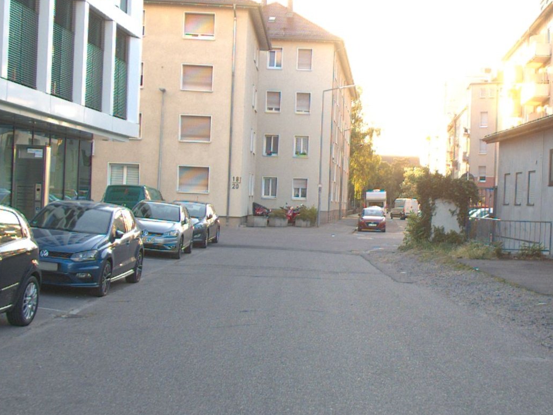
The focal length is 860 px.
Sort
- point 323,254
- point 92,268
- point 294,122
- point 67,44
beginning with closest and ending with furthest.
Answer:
point 92,268 < point 67,44 < point 323,254 < point 294,122

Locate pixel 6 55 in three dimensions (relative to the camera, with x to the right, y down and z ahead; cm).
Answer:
(-625, -337, 2067)

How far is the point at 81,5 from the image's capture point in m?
25.8

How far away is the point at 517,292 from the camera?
15445 millimetres

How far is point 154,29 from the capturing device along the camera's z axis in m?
49.3

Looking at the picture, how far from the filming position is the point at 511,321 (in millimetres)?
11750

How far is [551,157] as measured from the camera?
81.1 ft

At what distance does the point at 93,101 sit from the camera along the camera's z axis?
27484 millimetres

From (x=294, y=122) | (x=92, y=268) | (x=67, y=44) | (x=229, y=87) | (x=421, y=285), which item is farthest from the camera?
(x=294, y=122)

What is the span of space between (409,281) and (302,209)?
35902 millimetres

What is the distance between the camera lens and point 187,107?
49269 mm

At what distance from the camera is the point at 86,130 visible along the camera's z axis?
26860mm

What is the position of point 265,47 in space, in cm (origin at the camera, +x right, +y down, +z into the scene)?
(-77, -1072, 6073)

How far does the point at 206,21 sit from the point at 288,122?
17.3m

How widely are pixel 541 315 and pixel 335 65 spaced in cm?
5957

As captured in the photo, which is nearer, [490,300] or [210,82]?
[490,300]

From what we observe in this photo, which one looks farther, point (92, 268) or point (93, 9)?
point (93, 9)

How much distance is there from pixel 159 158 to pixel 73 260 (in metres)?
35.7

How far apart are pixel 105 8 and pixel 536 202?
14.6 m

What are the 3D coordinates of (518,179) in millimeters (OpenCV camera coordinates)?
(8111, -888, 28314)

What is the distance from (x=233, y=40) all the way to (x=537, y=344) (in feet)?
135

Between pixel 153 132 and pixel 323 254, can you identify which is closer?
pixel 323 254

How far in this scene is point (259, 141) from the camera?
6596 cm
